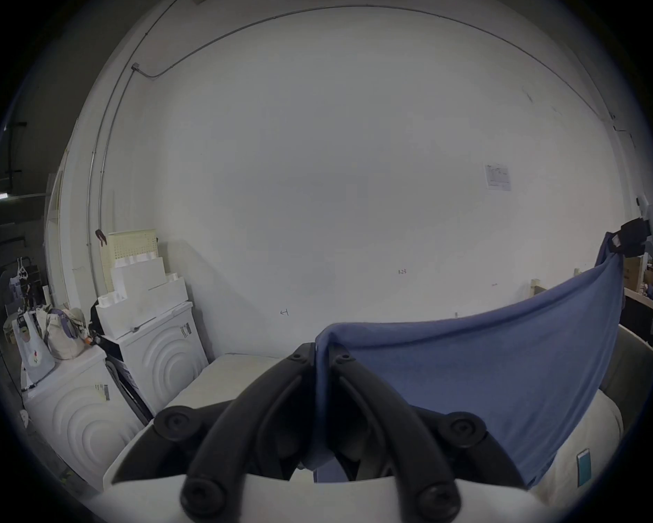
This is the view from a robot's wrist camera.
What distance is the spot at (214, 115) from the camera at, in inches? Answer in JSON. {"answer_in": 37.4}
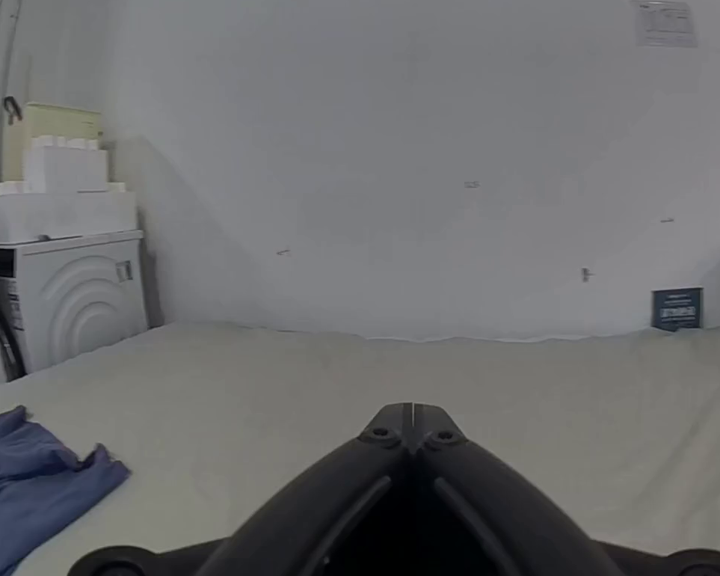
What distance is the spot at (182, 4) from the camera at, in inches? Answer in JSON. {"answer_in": 57.1}
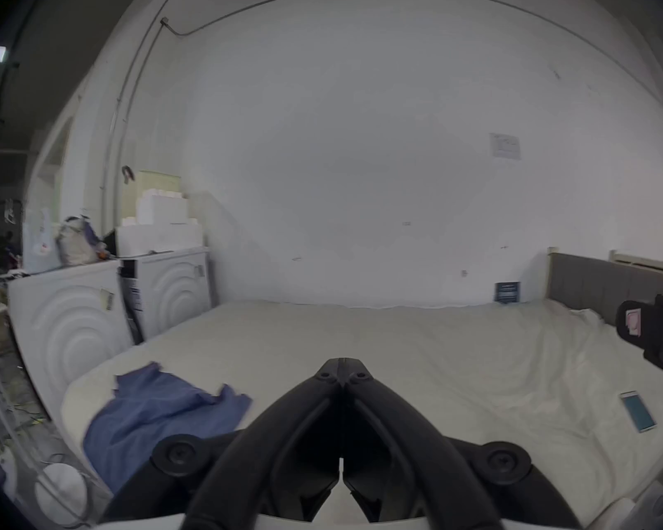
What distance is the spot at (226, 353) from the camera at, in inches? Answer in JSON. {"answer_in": 29.0}
